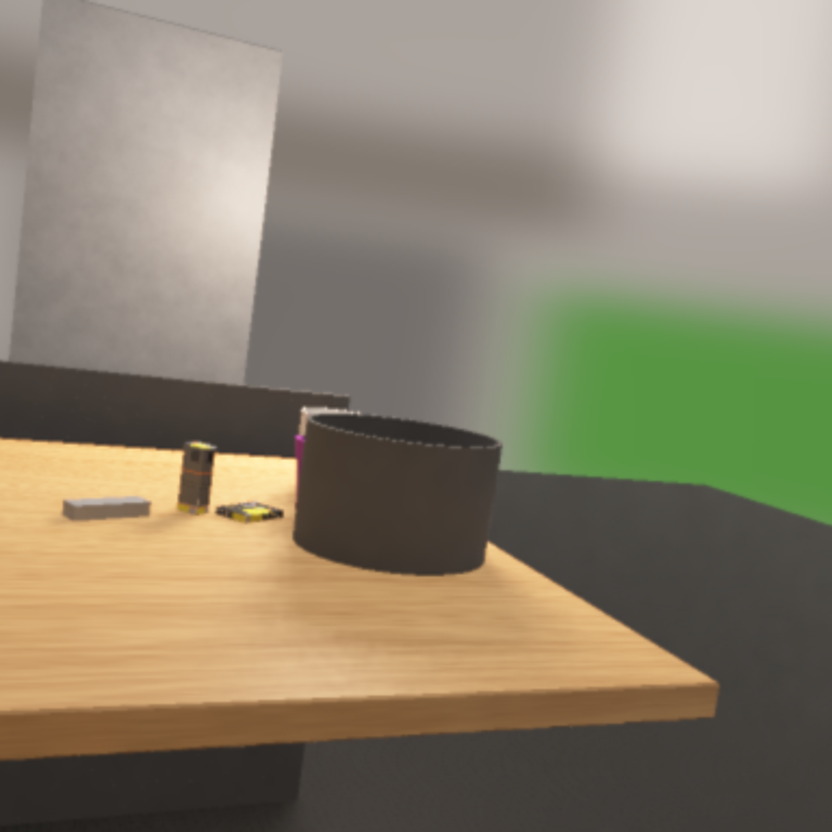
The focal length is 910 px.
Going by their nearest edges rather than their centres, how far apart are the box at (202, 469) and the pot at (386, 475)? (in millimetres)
108 mm
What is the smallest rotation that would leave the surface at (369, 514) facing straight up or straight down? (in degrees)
90 degrees
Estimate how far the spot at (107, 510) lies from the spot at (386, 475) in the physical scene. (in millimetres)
308 mm
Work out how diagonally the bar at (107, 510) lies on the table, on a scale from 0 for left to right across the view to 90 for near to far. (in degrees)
46 degrees
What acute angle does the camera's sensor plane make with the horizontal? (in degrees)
84 degrees
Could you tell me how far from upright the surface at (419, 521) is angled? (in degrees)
0 degrees
